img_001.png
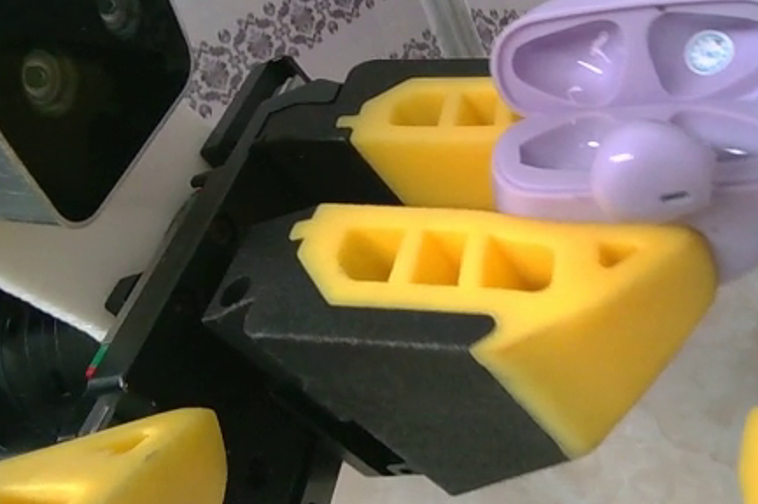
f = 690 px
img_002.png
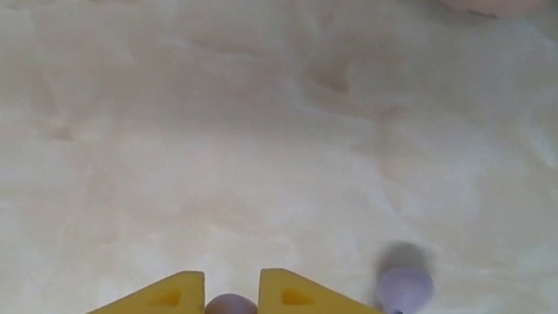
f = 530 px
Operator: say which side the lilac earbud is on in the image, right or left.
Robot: right
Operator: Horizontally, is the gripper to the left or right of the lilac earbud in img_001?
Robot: left
